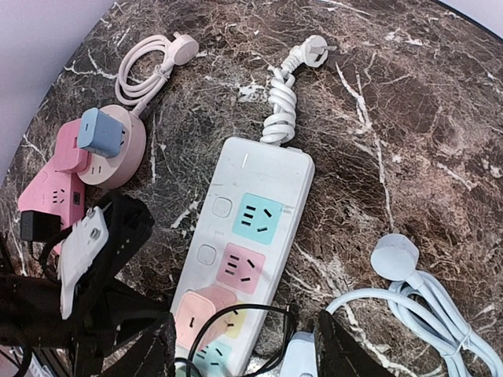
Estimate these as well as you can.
- quick one: gripper goes right, does it move toward the pink charger plug at <200, 304>? True or false?
= false
- State which way the pink socket at <55, 192> must move sideways for it to be horizontally centred in the photo.
= right
- Determine whether the gripper, moving straight ahead, would miss the white power strip at <261, 182> by more than 1 inch. Is it so? True or false?
= false
- To end up at the pink charger plug at <200, 304>, does the pink socket at <55, 192> have to move farther from the camera or closer to it?
= closer
- On the screen, to get to the white power strip at <261, 182>, which vertical direction does the pink charger plug at <200, 304> need to take?
= up
- vertically in the picture, does the pink socket at <55, 192> go down or up to reach the pink charger plug at <200, 304>?
= down
- Moving 2 inches along the pointing direction, do the gripper's fingertips overshoot the white power strip at <261, 182>? True or false?
= false
